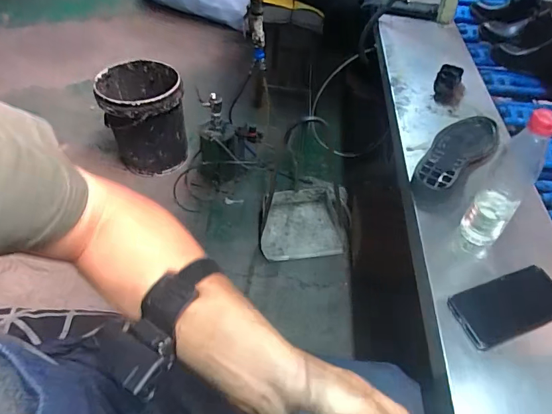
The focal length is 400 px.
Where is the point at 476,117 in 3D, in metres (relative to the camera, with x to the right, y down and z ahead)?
(0.441, -0.197, 0.850)

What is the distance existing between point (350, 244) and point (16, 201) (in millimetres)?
1468

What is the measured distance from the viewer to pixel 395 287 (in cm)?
148.1

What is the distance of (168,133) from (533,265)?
1588mm

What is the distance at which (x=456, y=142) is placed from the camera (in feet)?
2.600

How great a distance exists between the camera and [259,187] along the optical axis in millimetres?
1822

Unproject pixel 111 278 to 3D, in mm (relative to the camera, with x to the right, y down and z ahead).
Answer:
(-135, 59, 346)

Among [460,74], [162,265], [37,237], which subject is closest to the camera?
[37,237]

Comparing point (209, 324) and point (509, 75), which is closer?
point (209, 324)

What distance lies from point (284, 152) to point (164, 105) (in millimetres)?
564

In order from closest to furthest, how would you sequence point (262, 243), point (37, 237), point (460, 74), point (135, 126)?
1. point (37, 237)
2. point (460, 74)
3. point (262, 243)
4. point (135, 126)

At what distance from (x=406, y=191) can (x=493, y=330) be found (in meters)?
0.295

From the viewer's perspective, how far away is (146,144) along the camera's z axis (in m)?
1.833

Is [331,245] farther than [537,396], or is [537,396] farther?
[331,245]

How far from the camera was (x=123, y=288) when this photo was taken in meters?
0.342

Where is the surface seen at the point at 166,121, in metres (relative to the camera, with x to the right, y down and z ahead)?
(-0.470, -0.369, 1.786)

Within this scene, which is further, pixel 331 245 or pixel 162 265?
pixel 331 245

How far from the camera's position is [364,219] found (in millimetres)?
1650

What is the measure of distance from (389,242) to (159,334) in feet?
4.408

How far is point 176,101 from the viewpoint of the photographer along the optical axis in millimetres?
1771

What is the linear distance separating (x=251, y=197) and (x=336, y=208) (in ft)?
1.261

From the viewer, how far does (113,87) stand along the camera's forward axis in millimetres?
1891

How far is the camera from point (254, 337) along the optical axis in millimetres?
300
